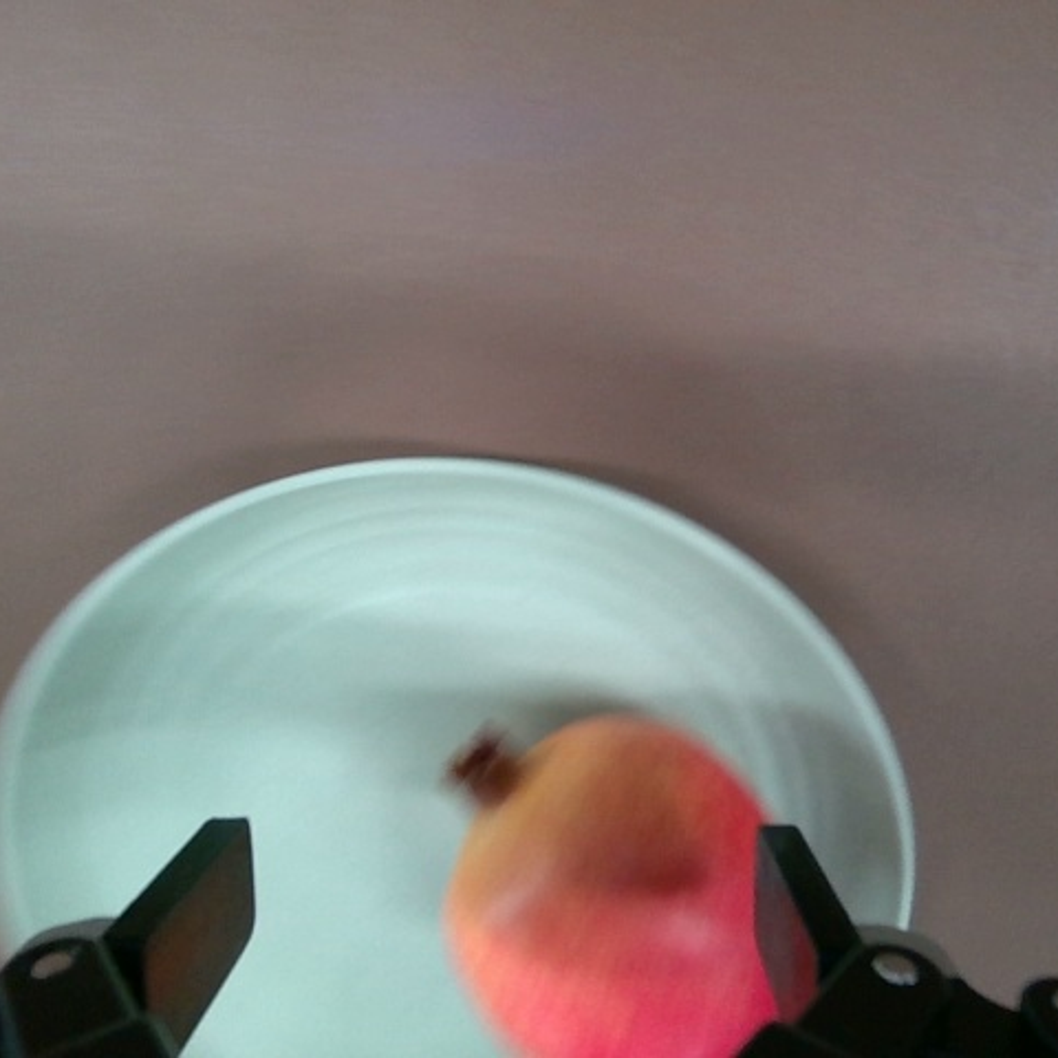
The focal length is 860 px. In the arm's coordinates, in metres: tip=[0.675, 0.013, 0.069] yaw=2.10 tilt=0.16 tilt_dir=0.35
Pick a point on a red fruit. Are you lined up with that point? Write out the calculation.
Red fruit: pixel (618, 904)
Going straight down, the gripper lands at: (519, 785)
Gap right in the image ≈ 0.021 m
Gap up in the image ≈ -0.013 m
Image right, in the arm's axes = (cos(yaw), sin(yaw)) = (cos(2.10), sin(2.10)) = (-0.505, 0.863)
Image up, in the arm's axes = (-sin(yaw), cos(yaw)) = (-0.863, -0.505)
Move = gap right * image right + gap up * image up = 0.021 * (-0.505, 0.863) + (-0.013) * (-0.863, -0.505) = (0.001, 0.025) m
New position = tip + move = (0.675, 0.013) + (0.001, 0.025) = (0.676, 0.038) m
Length of the move = sqrt(0.001^2 + 0.025^2) = 0.025 m
Lined up (within 0.02 m)? 0.025 >= 0.02, so no
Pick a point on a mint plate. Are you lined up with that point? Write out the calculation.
Mint plate: pixel (254, 640)
Going straight down, the gripper lands at: (519, 785)
Gap right in the image ≈ -0.069 m
Gap up in the image ≈ 0.019 m
Image right, in the arm's axes = (cos(yaw), sin(yaw)) = (cos(2.10), sin(2.10)) = (-0.505, 0.863)
Image up, in the arm's axes = (-sin(yaw), cos(yaw)) = (-0.863, -0.505)
Move = gap right * image right + gap up * image up = -0.069 * (-0.505, 0.863) + 0.019 * (-0.863, -0.505) = (0.018, -0.069) m
New position = tip + move = (0.675, 0.013) + (0.018, -0.069) = (0.693, -0.056) m
Length of the move = sqrt(0.018^2 + (-0.069)^2) = 0.071 m
Lined up (within 0.02 m)? 0.071 >= 0.02, so no
